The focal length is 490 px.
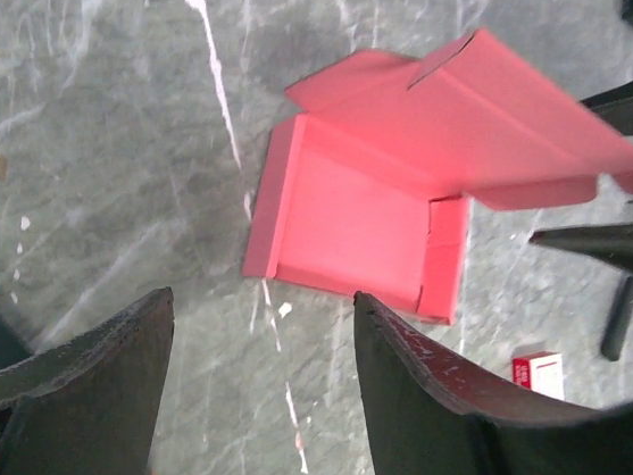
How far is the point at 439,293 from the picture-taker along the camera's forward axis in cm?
30.1

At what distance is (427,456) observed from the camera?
7.3 cm

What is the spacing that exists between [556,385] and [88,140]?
35.1 centimetres

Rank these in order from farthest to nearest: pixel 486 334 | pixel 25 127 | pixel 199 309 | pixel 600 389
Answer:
1. pixel 600 389
2. pixel 486 334
3. pixel 199 309
4. pixel 25 127

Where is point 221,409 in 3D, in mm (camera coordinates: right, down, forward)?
(-46, 83, 232)

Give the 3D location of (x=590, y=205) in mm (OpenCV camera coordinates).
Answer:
(236, -28, 439)

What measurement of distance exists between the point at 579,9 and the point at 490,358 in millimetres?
325

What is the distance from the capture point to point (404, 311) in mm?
301

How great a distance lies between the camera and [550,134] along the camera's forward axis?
210 millimetres

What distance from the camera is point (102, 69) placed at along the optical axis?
21.1cm

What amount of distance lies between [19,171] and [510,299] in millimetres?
324

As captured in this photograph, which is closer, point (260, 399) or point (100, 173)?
point (100, 173)

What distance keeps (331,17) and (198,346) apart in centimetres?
19.9

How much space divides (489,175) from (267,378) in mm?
157

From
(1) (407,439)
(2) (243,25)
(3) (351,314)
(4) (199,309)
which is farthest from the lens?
(3) (351,314)

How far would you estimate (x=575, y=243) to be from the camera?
22.3cm

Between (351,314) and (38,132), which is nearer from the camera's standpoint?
(38,132)

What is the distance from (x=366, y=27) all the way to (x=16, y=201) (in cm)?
22.1

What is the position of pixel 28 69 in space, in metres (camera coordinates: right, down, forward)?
(-0.118, -0.069, 0.194)

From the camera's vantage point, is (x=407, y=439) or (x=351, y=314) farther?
(x=351, y=314)

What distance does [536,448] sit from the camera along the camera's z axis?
0.047m

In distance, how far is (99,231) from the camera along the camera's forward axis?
205 millimetres

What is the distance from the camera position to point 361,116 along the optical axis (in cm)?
22.5
